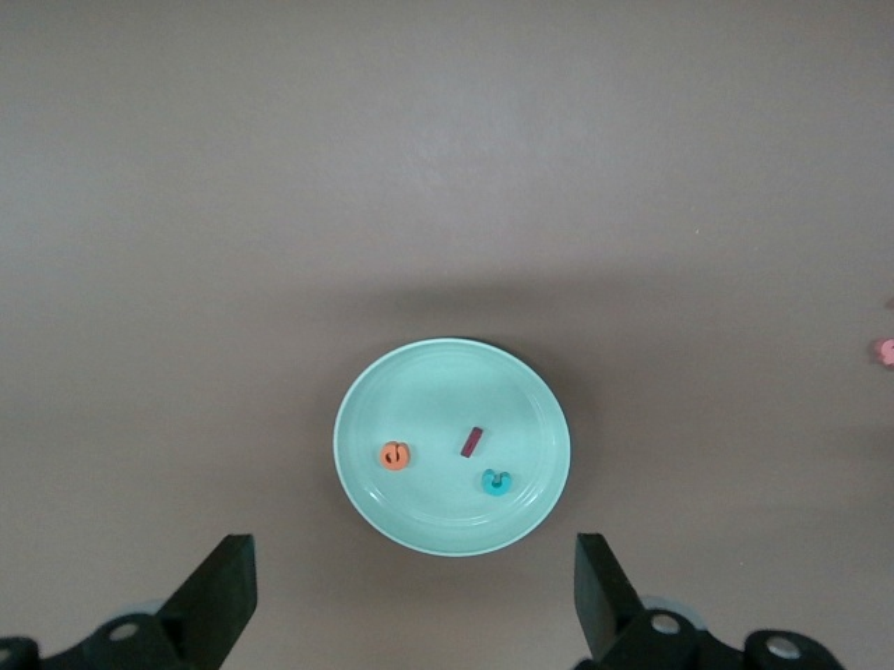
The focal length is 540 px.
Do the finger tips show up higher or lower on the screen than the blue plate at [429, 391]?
Lower.

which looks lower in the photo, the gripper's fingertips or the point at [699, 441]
The gripper's fingertips.

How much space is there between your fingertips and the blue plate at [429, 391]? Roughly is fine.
30 cm.

